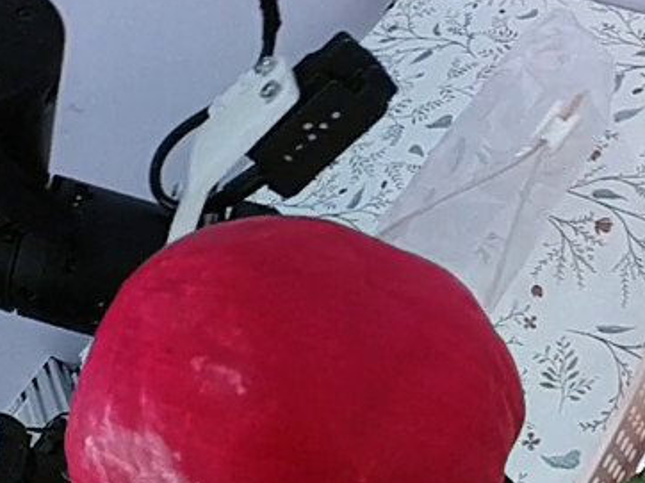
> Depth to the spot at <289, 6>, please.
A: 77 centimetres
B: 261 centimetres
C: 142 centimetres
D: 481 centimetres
A
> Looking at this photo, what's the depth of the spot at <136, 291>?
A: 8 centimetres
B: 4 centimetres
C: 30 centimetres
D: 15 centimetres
A
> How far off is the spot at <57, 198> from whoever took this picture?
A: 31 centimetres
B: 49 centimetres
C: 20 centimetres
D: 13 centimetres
C
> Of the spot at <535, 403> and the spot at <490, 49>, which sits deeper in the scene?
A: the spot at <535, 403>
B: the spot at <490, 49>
B
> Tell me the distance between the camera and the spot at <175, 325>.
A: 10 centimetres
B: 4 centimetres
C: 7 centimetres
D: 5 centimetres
C
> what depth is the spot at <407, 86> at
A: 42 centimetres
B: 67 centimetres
B
